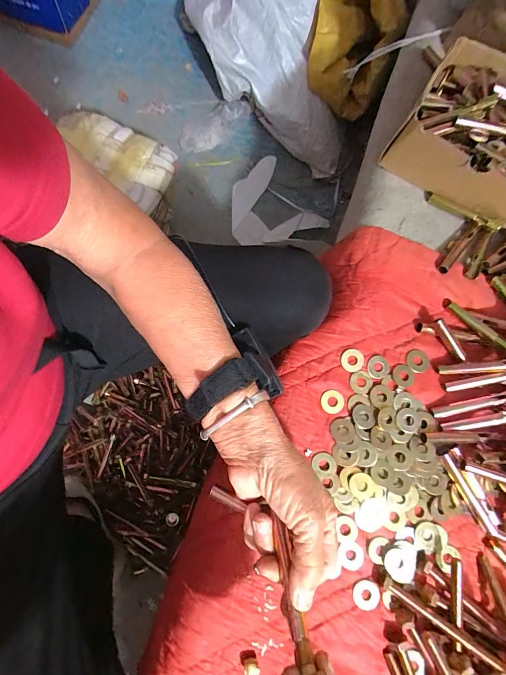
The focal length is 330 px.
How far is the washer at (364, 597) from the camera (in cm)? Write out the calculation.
Edge pixels: (366, 579), (366, 611)
Real span ~ 3.1 cm
Span in pixels = 611 - 579 = 32 px
Depth = focal length * real span / span in pixels = 330 * 3.1 / 32 = 32.0 cm
